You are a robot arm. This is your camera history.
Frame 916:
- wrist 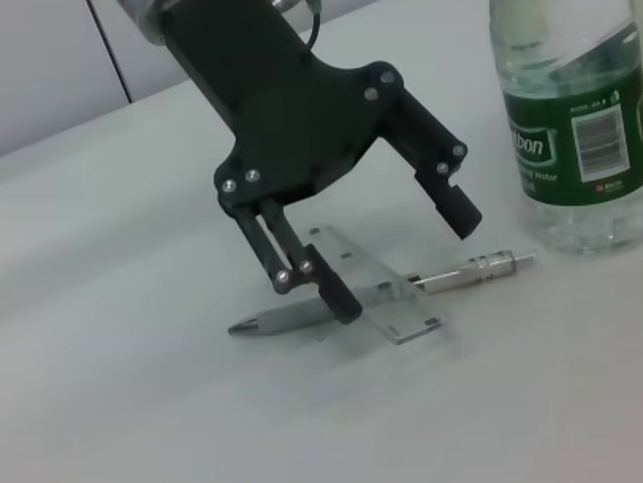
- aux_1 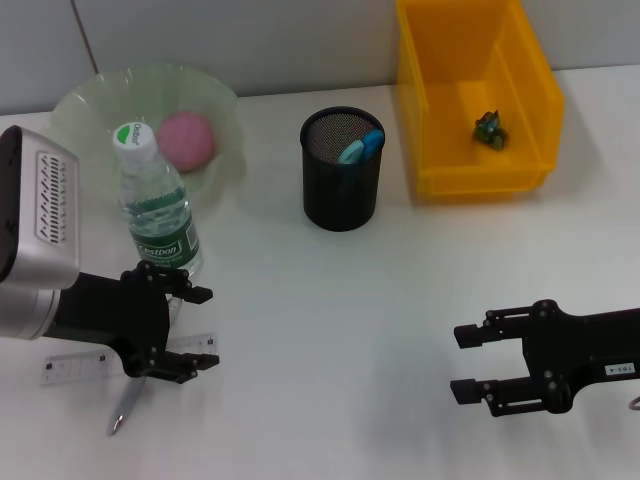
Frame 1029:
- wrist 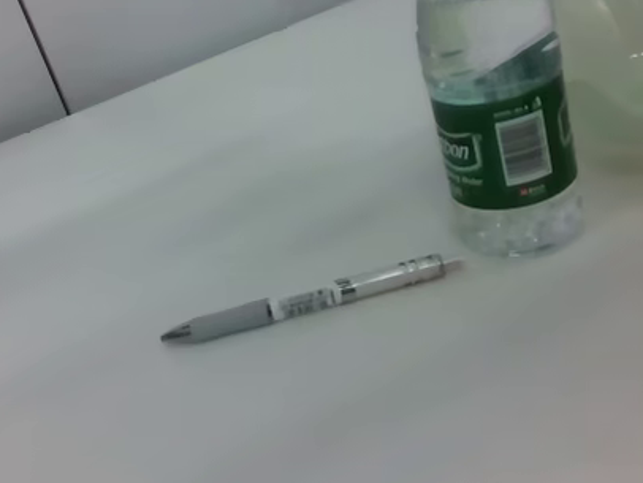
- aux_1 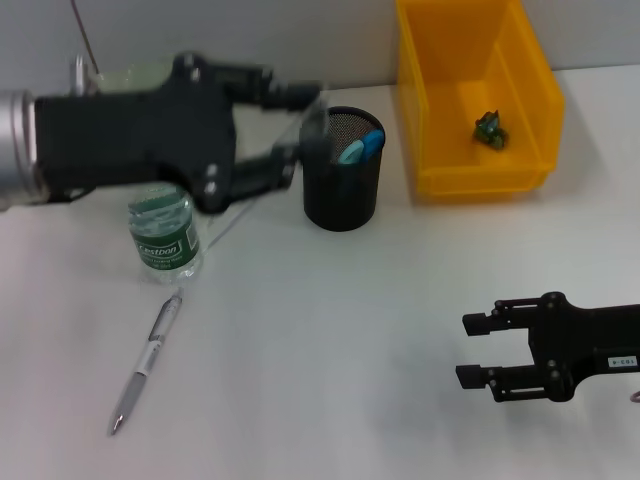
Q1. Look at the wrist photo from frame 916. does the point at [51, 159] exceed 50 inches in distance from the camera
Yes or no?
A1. No.

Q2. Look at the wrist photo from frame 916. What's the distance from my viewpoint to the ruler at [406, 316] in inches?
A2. Roughly 16.6 inches from the viewpoint.

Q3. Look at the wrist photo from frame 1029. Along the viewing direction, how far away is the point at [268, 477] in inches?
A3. The depth is 14.4 inches.

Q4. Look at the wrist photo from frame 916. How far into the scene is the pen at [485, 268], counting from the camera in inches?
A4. The camera is 17.6 inches from the pen at [485, 268].

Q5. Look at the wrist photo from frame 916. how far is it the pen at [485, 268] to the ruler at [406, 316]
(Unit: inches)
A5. Estimated: 1.9 inches.

